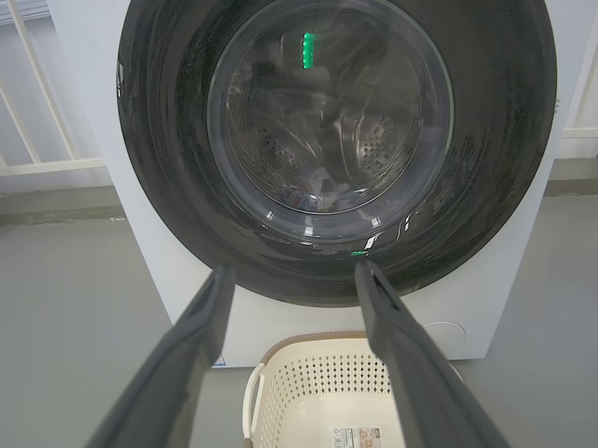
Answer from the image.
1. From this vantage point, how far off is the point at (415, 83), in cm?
32.6 cm
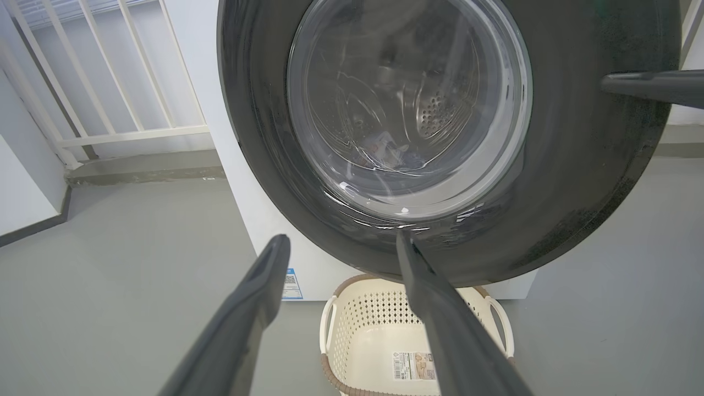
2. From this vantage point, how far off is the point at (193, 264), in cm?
76.3 cm
